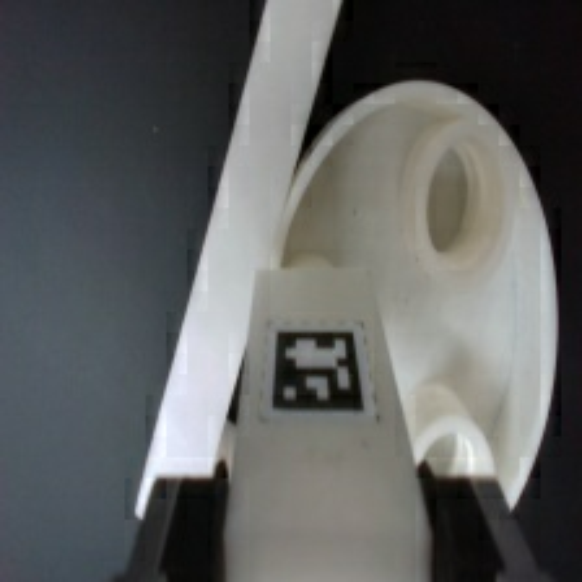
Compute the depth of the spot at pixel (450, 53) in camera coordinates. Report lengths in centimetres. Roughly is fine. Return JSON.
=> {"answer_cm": 16}
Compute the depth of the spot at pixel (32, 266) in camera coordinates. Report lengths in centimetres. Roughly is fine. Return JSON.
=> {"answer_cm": 16}
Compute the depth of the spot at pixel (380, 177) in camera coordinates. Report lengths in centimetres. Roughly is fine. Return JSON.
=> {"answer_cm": 16}
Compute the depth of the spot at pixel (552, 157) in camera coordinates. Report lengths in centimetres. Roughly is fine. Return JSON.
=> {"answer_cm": 16}
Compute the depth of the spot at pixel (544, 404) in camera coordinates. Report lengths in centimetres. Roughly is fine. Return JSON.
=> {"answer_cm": 15}
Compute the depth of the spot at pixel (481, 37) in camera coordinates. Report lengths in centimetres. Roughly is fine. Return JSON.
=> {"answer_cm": 16}
